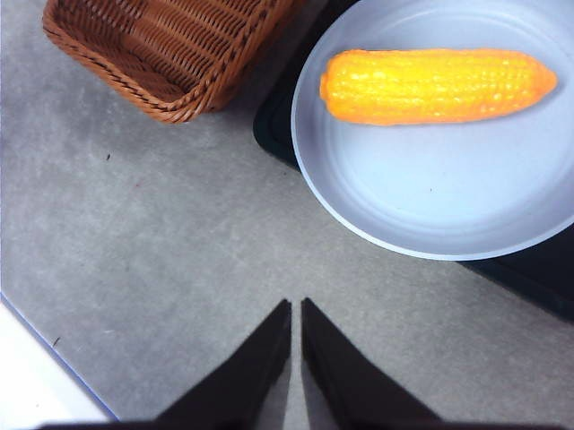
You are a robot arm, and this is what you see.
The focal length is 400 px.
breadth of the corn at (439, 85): 1.8 inches
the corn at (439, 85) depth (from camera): 9.8 inches
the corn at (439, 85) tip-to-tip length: 5.7 inches
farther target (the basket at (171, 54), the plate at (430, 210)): The basket
